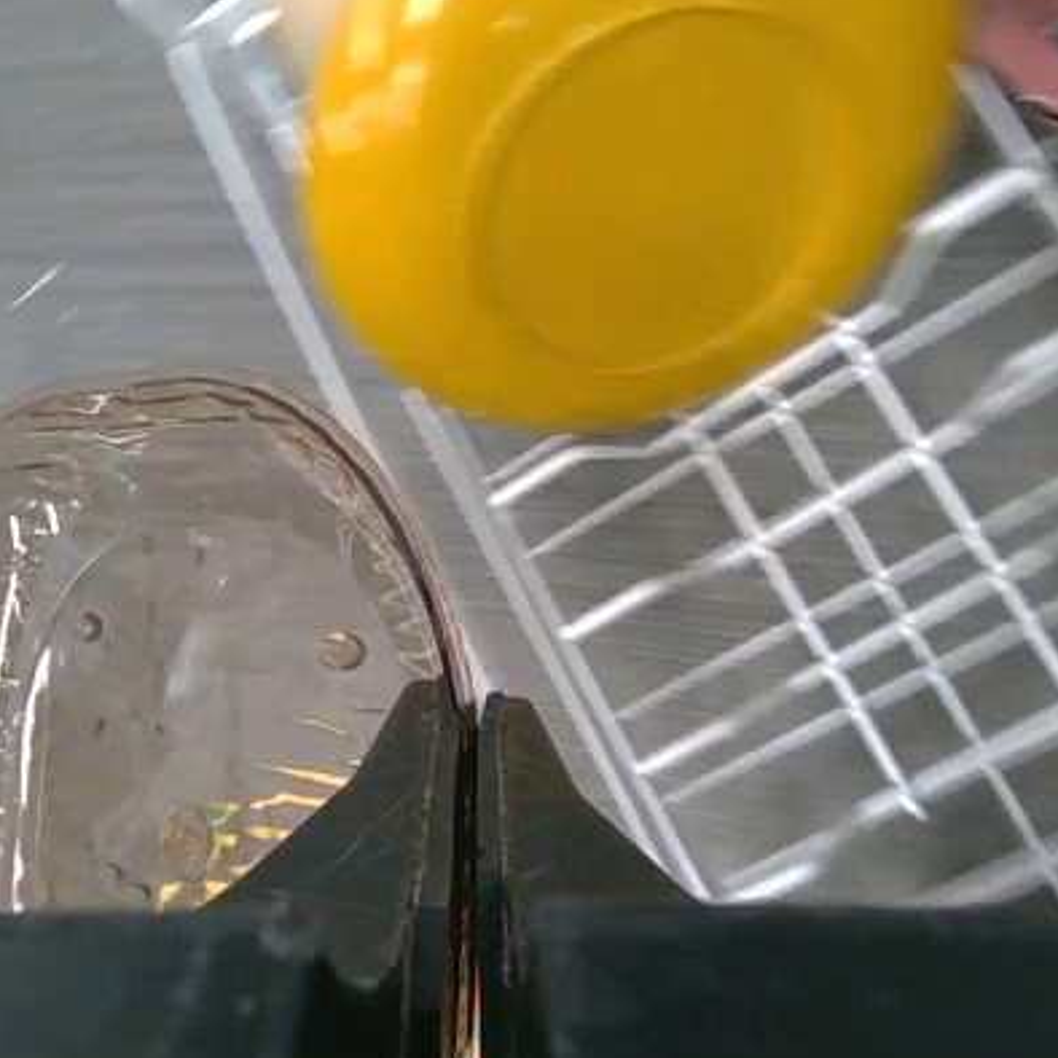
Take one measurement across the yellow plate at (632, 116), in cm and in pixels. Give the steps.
Physical span ≈ 13.8 cm
Edge pixels: (304, 182), (927, 182)
Span in pixels = 927 − 304 = 623 px
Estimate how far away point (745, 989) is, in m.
0.03
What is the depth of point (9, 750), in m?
0.18
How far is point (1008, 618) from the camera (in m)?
0.30
